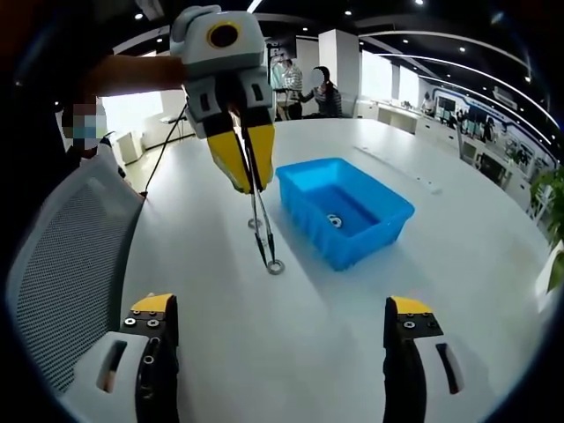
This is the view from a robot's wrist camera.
Input: Estimate the real-world distance between the point at (394, 302) and the point at (415, 224).
Output: 0.205 metres
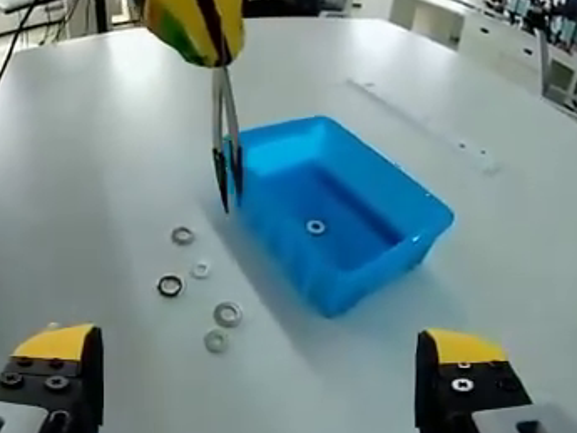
Input: Estimate the real-world distance between the point at (47, 82) and the point at (382, 276).
Output: 0.560 metres
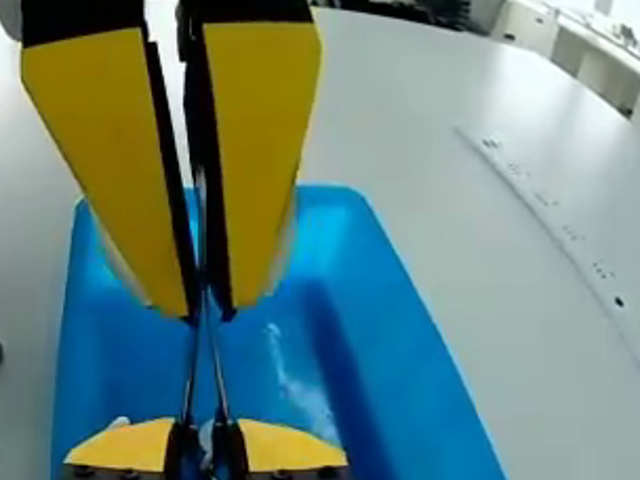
Input: Estimate the real-world distance between the point at (295, 398) and the point at (445, 422).
Output: 0.064 metres
